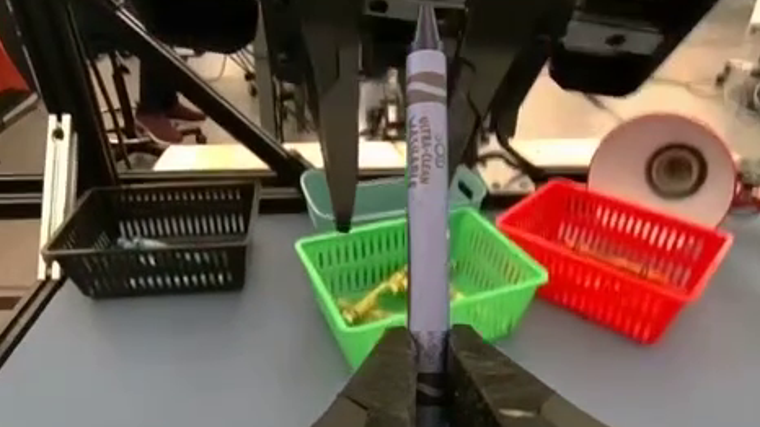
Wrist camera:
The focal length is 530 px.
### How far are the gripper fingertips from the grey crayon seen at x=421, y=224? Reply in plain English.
The grey crayon seen at x=421, y=224 is 2.8 centimeters away.

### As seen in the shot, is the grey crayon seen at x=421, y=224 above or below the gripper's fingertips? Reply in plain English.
The grey crayon seen at x=421, y=224 appears above the gripper's fingertips in the shot.

